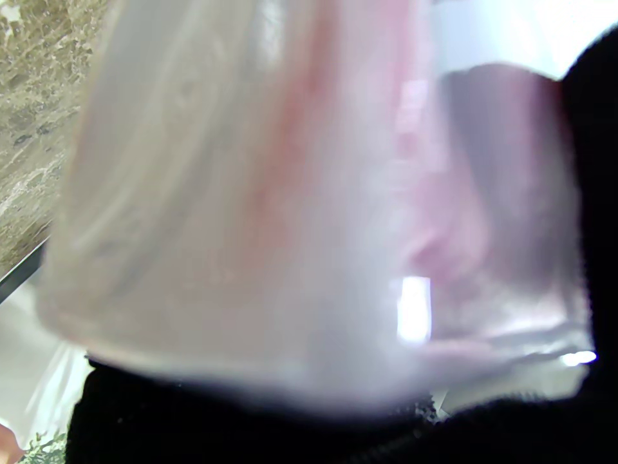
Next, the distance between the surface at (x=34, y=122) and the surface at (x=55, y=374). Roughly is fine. The direct distance between the surface at (x=34, y=122) and the surface at (x=55, y=374) works out to 39 centimetres.
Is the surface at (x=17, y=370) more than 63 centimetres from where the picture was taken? No
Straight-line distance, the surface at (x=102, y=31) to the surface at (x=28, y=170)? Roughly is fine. The straight-line distance between the surface at (x=102, y=31) and the surface at (x=28, y=170) is 13 centimetres.
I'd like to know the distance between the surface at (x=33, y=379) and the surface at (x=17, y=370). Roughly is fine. Going straight from the surface at (x=33, y=379) to the surface at (x=17, y=370) covers 2 centimetres.
